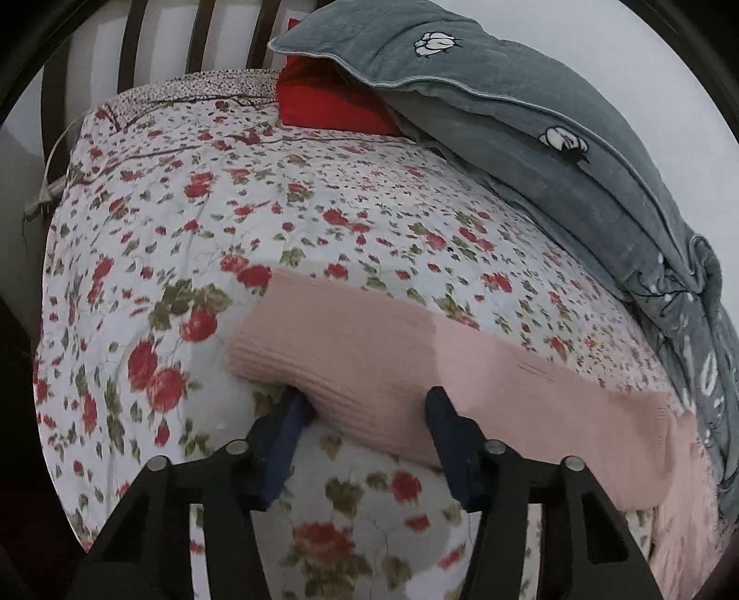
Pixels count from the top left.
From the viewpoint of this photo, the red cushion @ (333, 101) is 0.368 metres away.
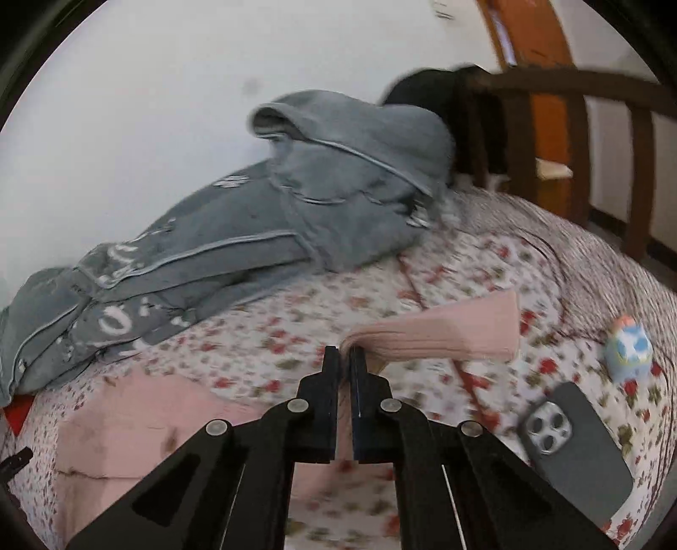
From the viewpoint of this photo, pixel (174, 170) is 0.597 metres away.
